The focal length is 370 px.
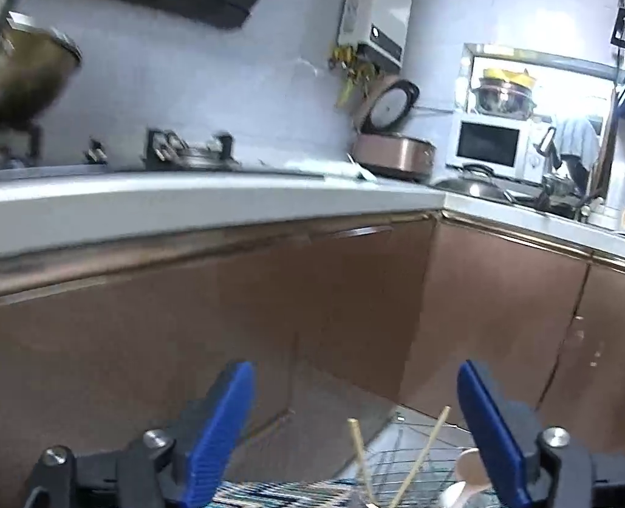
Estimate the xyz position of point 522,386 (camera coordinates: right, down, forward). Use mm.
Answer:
(600, 387, 910)

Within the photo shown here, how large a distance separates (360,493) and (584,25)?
70.55 inches

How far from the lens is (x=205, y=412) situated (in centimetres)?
9.5

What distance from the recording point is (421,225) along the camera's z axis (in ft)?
2.998

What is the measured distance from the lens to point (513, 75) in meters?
1.242

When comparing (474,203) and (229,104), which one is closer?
(474,203)

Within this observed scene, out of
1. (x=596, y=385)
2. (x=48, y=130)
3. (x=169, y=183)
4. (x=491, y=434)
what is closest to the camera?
(x=491, y=434)

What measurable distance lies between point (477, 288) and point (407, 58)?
3.789 ft

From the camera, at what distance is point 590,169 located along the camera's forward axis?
3.349ft

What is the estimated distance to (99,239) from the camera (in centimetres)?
28.0

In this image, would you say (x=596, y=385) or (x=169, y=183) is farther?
(x=596, y=385)

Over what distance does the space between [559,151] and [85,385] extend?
1343 millimetres

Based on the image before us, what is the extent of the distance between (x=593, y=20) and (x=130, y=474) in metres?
1.865

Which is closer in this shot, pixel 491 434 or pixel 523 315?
pixel 491 434

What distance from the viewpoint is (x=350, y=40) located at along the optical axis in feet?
4.083

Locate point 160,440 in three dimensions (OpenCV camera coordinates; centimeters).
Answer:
(-4.0, 4.7, 8.1)

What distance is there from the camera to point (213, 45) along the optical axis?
35.71 inches

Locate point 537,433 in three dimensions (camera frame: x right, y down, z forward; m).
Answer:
(0.058, 0.048, 0.077)

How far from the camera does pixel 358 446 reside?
27.8 centimetres

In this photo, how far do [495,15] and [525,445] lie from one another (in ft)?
5.910

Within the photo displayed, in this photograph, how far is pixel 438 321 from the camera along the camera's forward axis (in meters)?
1.051

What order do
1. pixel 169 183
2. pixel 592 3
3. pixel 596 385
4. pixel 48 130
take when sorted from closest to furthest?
1. pixel 169 183
2. pixel 48 130
3. pixel 596 385
4. pixel 592 3

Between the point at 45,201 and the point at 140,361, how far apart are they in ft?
0.633
